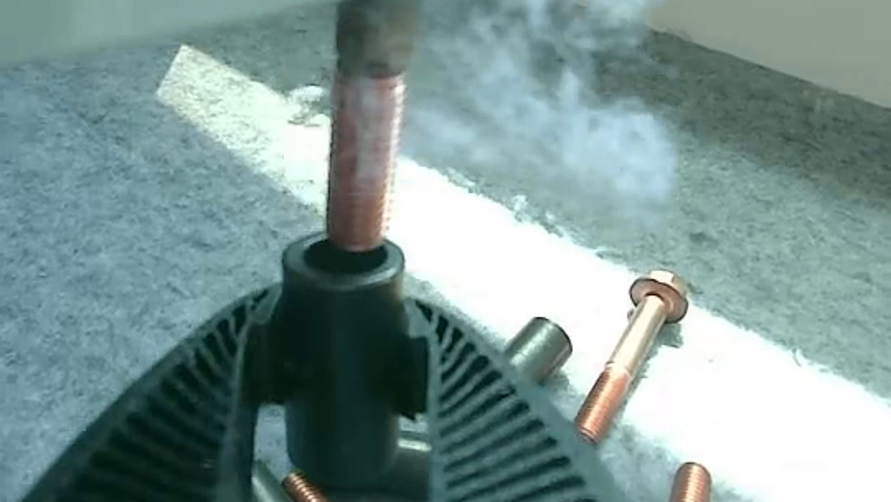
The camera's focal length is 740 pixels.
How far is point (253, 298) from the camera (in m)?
0.12
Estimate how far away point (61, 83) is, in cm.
37.4
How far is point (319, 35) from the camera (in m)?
0.43
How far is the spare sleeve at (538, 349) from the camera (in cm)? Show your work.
Actual size ≈ 1.5 cm
Edges: (520, 331), (556, 367)
Apparent size = √((556 - 520)² + (367 - 331)²) = 51 px
Distance from the camera = focal length × actual size / apparent size = 740 × 1.5 / 51 = 21.8 cm
